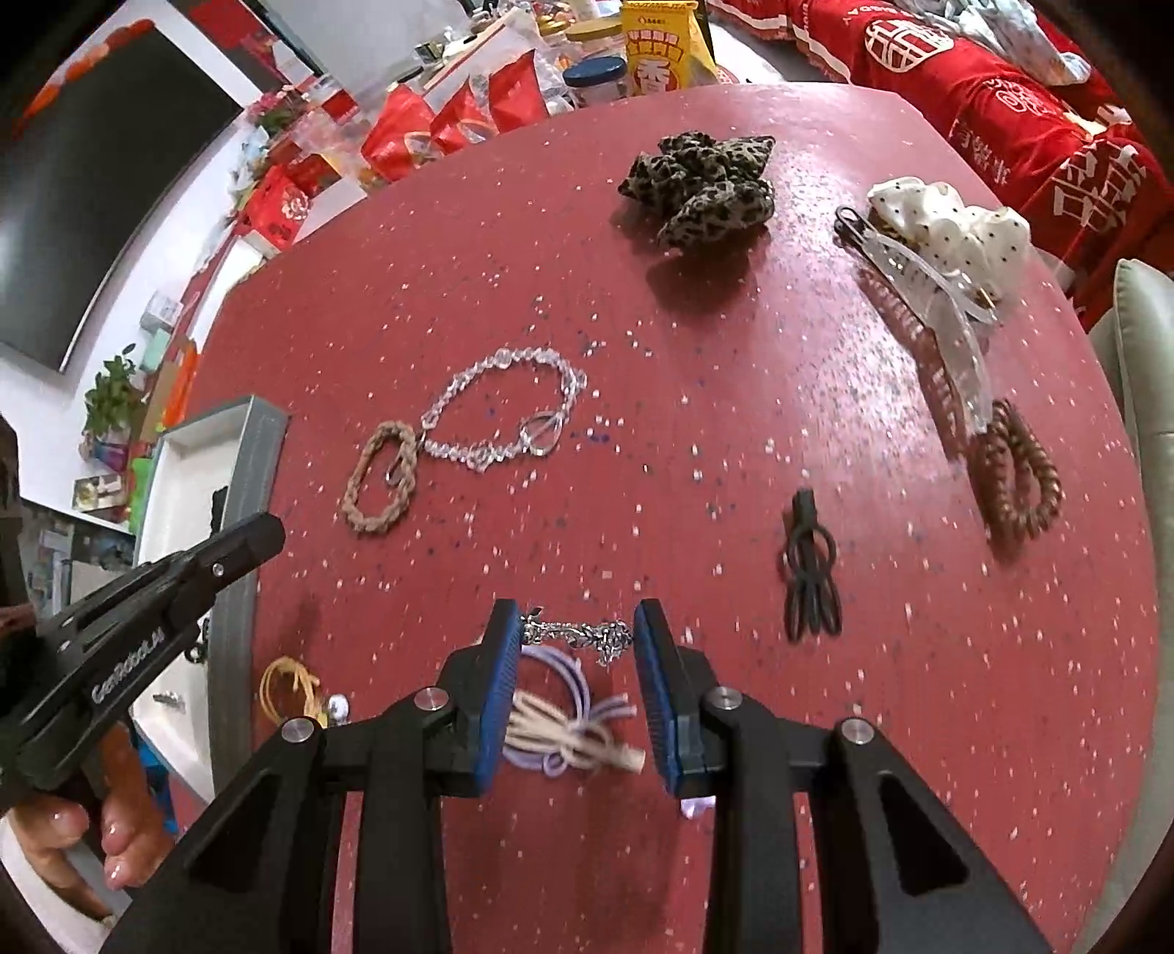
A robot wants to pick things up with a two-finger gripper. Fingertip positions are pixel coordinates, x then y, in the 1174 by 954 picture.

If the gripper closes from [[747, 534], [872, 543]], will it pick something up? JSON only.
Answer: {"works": true}

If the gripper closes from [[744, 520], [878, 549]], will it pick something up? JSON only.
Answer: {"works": true}

